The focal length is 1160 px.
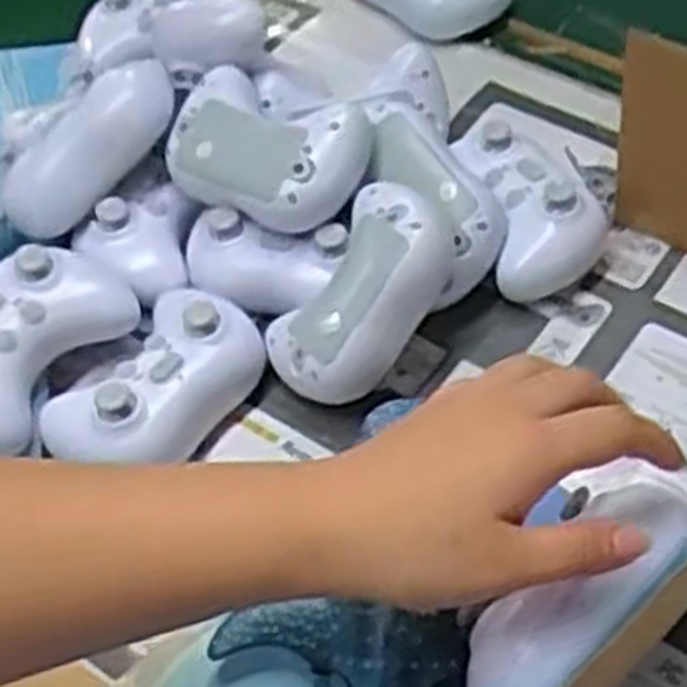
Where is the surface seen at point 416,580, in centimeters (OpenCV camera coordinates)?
(2.2, 7.2, 35.2)

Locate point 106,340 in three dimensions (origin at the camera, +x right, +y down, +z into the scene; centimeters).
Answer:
(-12.1, -0.2, 61.2)

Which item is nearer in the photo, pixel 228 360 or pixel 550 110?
pixel 228 360

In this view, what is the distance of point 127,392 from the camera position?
1.821 feet

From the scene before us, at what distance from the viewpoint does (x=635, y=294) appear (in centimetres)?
61.5

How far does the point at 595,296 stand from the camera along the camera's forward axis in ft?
2.01

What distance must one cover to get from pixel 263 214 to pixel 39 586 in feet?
0.97

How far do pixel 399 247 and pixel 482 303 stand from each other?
0.296 feet

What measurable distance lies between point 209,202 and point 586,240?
0.662 feet

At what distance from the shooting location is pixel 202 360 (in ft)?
1.87

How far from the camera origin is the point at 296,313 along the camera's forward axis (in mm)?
587

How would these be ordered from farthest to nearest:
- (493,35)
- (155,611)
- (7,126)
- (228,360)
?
(493,35)
(7,126)
(228,360)
(155,611)

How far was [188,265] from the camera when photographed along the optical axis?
0.64m

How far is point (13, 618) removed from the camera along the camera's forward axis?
13.10 inches

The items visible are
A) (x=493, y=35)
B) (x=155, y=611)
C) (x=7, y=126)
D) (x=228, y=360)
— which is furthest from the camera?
(x=493, y=35)

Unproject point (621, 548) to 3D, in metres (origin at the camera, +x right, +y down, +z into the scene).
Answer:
(0.089, 0.066, 0.361)

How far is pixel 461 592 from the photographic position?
13.93 inches

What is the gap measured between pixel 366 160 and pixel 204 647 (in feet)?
0.86

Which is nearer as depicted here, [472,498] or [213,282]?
[472,498]

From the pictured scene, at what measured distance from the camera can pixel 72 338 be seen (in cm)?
60.0

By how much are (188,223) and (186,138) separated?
51mm

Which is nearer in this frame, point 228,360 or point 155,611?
point 155,611

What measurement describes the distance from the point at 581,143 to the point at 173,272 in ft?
0.83
